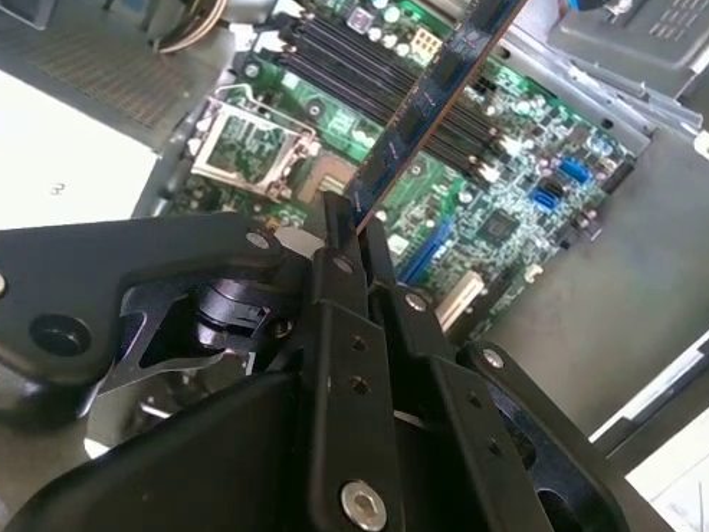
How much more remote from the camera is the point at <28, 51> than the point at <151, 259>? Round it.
about 12 cm
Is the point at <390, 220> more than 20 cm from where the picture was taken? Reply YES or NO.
YES
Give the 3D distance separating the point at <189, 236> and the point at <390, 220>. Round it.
about 29 cm
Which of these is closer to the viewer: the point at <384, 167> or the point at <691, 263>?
the point at <384, 167>
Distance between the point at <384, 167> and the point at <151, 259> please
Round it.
about 8 cm
